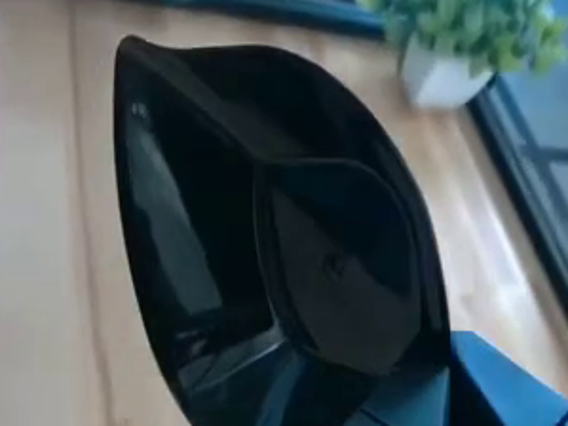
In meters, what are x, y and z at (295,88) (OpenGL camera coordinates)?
(0.003, 0.024, -0.126)

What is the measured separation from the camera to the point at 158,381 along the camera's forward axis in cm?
35.6

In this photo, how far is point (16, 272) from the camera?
37.4 cm

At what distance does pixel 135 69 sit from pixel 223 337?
2.35 inches

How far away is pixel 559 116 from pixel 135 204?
2390 mm

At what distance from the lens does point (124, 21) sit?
1.716ft

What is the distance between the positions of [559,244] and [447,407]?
0.478 metres

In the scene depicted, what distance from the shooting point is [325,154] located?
4.90 inches

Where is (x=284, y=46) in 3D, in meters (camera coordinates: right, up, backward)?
(0.003, 0.146, -0.568)

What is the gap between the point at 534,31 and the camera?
49.2 centimetres

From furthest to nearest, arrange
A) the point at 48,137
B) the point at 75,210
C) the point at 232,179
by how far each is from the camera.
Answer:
the point at 48,137, the point at 75,210, the point at 232,179

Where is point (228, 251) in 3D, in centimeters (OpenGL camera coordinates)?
(-1.1, -0.9, -14.0)

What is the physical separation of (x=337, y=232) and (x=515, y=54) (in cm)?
43.4

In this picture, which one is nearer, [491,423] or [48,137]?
[491,423]

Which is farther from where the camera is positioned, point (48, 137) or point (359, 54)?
point (359, 54)

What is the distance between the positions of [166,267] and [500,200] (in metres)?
0.451

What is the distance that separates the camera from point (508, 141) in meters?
0.565

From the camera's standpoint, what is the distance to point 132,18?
52.9cm

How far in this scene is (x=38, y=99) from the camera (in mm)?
453

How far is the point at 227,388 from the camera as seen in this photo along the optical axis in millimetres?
143

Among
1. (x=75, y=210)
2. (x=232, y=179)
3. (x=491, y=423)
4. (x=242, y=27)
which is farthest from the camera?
(x=242, y=27)

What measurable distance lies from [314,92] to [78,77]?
0.386 meters

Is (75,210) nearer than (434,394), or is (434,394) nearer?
(434,394)
